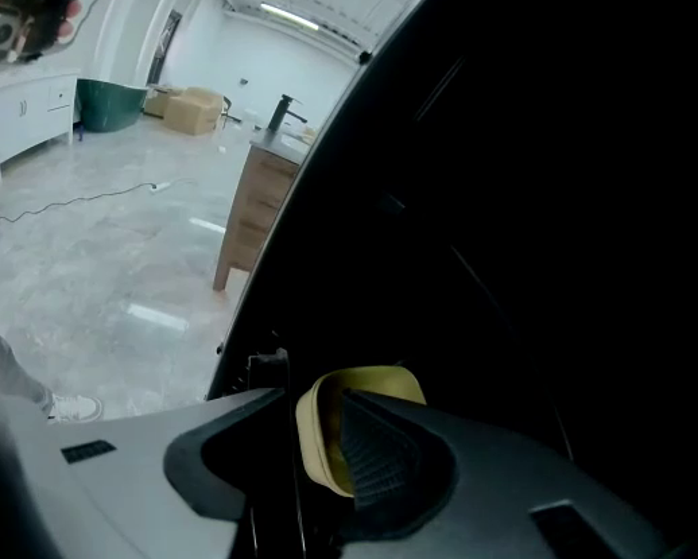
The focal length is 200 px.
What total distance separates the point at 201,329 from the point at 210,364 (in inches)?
7.11

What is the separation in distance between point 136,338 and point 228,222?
64.4 cm

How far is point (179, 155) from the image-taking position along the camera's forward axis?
5.353ft

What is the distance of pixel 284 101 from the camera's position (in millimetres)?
727

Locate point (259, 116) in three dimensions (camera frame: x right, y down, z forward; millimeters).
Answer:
(-2127, -4269, 4120)

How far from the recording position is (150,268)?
76.4cm

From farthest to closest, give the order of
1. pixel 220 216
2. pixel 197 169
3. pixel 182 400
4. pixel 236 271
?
pixel 197 169 → pixel 220 216 → pixel 236 271 → pixel 182 400

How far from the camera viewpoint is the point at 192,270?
0.936 m

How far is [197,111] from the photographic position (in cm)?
199.8

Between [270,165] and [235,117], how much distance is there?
5.672 meters

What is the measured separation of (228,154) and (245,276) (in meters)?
2.374

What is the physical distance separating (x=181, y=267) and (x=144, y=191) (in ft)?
2.921

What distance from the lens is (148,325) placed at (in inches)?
24.38

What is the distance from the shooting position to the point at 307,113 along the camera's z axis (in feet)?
14.300

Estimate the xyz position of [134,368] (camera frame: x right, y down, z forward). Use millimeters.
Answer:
(-823, 350, 483)

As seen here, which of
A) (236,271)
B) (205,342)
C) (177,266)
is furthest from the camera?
(236,271)

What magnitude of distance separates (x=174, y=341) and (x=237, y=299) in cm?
40.9

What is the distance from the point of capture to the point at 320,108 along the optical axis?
4.307 metres

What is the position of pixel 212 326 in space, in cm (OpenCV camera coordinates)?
(-65.3, 22.8, 82.5)

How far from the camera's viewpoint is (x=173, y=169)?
1.408 meters

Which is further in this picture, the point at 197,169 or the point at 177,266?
the point at 197,169

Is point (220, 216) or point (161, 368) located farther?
point (220, 216)

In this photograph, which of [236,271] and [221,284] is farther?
[236,271]
